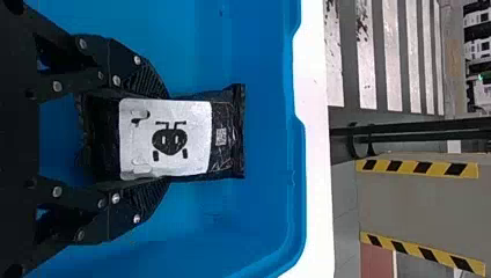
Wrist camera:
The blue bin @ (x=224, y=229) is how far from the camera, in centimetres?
Approx. 23.8 centimetres.
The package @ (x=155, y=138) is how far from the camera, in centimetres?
Approx. 16.8 centimetres.
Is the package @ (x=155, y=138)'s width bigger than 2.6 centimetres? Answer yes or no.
Yes.
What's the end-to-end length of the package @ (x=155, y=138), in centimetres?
Approx. 11.3 centimetres.
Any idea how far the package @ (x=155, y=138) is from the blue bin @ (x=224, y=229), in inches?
Approx. 4.7 inches.
